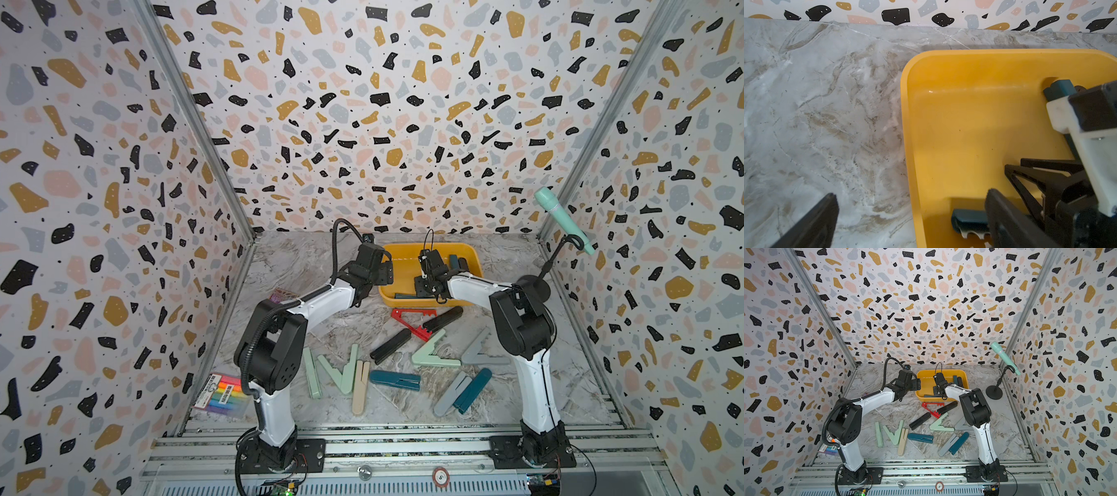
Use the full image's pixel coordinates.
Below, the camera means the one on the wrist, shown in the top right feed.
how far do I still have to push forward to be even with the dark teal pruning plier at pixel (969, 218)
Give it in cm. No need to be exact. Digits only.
5
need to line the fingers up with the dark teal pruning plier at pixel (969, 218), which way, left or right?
right
